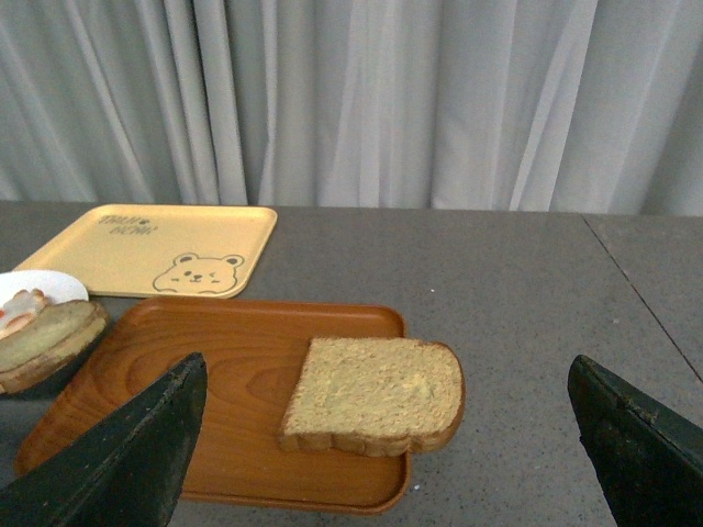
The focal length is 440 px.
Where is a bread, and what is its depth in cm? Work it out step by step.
Pixel: (369, 395)
Opposite edges: (291, 397), (464, 397)
Size in pixels = 464 − 291 = 173 px
True size ≈ 14.2 cm
Distance = focal length × true size ÷ size in pixels = 440 × 14.2 ÷ 173 = 36.1 cm
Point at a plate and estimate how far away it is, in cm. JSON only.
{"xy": [253, 340], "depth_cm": 45.4}
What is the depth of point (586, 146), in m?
0.616
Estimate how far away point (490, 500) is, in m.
0.316
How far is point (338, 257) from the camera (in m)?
0.590
